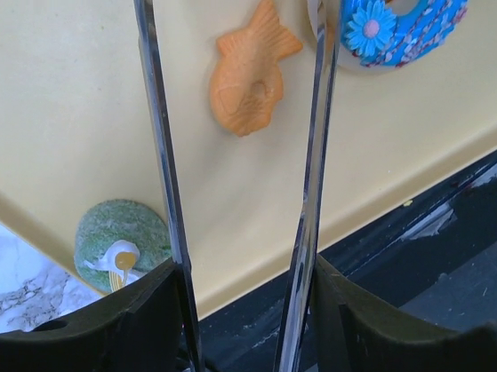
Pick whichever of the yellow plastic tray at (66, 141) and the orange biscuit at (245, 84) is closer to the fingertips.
The orange biscuit.
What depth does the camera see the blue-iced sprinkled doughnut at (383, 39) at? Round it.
15 cm.
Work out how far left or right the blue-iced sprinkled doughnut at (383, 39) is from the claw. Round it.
Right by 6 cm.
